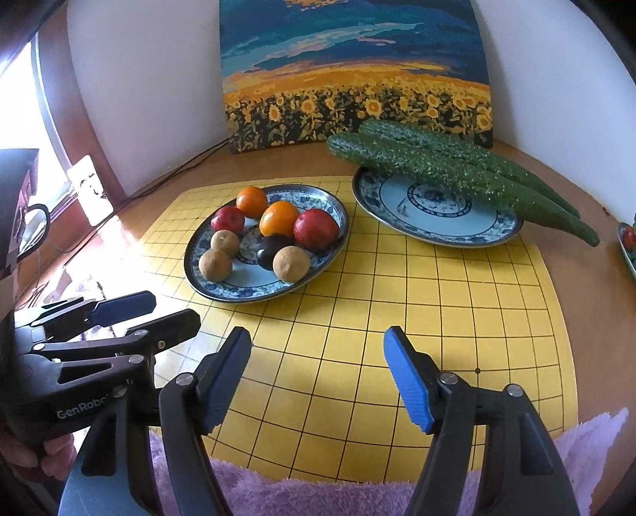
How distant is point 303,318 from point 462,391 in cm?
11.1

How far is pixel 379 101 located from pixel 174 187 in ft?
1.30

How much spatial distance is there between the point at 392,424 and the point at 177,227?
0.30m

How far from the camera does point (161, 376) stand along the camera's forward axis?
13.8cm

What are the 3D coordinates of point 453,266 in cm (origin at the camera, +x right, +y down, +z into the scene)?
(10.2, 0.0, 16.5)

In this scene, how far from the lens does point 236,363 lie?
9.3cm

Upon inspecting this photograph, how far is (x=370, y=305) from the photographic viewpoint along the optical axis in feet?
0.51

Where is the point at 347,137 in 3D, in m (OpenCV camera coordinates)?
(0.031, -0.135, 0.230)

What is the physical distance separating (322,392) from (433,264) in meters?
0.12

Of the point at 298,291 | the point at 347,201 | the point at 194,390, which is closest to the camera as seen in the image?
the point at 194,390

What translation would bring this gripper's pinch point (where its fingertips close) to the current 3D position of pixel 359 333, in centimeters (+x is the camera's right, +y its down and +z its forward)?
(2.4, 0.4, 1.5)

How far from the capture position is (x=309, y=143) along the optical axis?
0.39 meters

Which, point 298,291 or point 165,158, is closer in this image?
point 298,291

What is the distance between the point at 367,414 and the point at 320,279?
0.10m

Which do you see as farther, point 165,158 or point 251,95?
point 165,158

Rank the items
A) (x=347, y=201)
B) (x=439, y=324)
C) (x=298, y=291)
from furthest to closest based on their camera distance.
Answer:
(x=347, y=201) → (x=298, y=291) → (x=439, y=324)

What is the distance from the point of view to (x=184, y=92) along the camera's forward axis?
14.66 inches

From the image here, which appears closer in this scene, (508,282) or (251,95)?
(508,282)

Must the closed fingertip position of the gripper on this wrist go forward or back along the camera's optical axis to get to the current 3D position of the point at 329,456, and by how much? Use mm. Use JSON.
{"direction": "back", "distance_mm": 33}

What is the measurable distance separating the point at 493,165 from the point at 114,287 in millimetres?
425

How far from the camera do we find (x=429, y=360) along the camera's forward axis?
0.274 ft

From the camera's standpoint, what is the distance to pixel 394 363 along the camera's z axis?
0.10 meters

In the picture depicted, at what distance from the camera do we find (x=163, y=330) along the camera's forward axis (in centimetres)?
10.8

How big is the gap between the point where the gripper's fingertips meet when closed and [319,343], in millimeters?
18

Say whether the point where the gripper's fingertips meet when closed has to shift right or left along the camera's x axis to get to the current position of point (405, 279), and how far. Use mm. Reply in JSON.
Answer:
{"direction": "right", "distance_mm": 60}

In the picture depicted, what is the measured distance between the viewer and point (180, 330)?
11.9 cm

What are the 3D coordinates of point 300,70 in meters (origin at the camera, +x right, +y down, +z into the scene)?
(-0.031, -0.338, 0.319)
